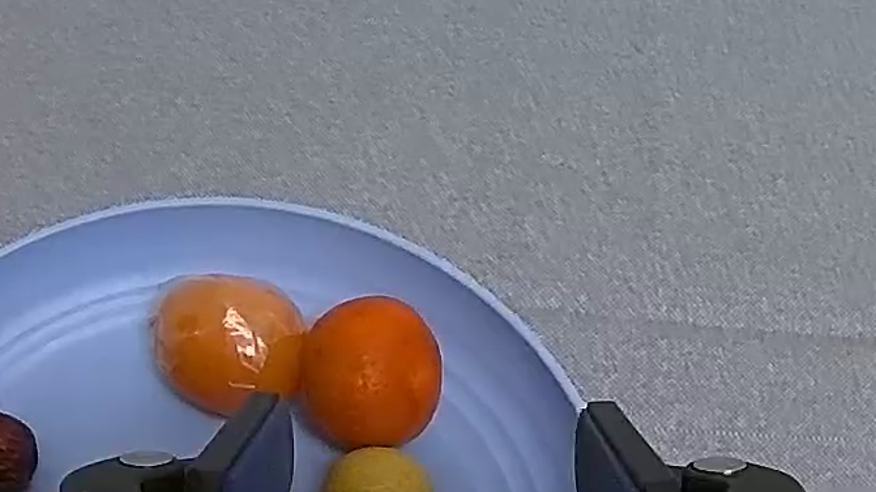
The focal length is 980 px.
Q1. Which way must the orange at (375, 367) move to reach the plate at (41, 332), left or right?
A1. left

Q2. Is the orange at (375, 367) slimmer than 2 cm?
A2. no

